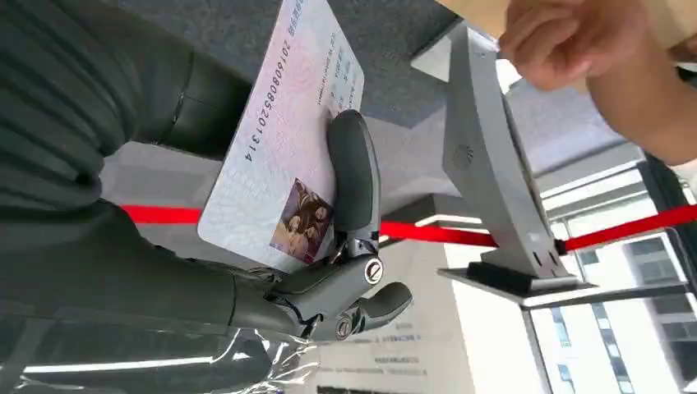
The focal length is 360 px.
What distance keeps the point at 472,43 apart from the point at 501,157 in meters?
0.460

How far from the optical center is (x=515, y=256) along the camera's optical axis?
3.695ft

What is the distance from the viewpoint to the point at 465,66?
1.320 metres

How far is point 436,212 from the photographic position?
329.9 cm

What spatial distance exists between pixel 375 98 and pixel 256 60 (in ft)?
2.020

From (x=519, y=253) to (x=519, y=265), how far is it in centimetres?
3.9

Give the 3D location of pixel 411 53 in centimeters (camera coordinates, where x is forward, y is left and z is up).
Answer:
(152.2, -26.7, 62.8)

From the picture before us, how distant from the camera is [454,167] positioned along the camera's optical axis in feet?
4.452

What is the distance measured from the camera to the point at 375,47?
145.8 cm

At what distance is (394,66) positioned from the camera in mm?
1583

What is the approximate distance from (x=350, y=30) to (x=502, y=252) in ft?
3.213

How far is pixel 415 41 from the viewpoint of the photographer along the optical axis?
145.6 cm

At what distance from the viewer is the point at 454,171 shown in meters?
1.351

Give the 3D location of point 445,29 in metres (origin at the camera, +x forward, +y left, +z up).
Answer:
(1.410, -0.382, 0.681)

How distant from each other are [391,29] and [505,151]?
639 millimetres

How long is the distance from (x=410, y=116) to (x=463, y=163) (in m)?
0.767

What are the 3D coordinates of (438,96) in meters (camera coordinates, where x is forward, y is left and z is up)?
(1.850, -0.465, 0.538)

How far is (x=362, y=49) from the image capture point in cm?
146.1
